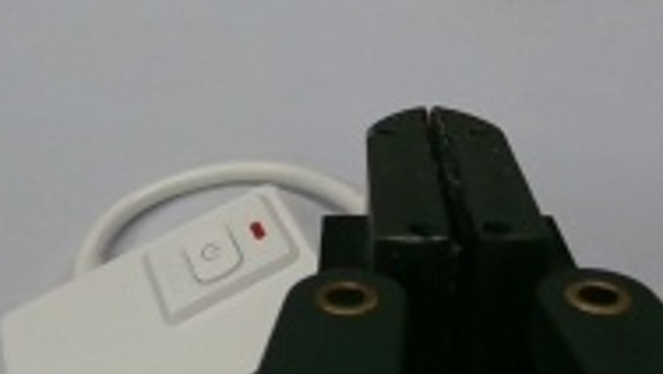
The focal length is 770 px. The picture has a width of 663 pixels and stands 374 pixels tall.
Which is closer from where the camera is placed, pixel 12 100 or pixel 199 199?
pixel 199 199

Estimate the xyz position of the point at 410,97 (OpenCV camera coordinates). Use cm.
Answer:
(2.9, -3.3, 27.8)

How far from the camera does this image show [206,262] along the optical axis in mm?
210

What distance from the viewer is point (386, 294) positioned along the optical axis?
7.3 cm

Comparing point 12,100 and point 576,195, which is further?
point 12,100

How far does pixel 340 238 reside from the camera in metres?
0.090

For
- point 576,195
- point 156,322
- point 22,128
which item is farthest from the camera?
point 22,128

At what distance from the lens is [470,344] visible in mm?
79

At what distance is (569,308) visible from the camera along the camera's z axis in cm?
7.0

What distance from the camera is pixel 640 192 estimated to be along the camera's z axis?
0.742 feet

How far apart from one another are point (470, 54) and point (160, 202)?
126 millimetres

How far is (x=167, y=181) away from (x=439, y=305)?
200 mm

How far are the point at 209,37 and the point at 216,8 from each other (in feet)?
0.073

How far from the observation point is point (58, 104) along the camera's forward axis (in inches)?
12.72

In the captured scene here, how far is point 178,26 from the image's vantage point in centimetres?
34.4

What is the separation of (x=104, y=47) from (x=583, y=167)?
0.716 feet

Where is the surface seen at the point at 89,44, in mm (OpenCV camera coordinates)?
(-110, -66, 351)
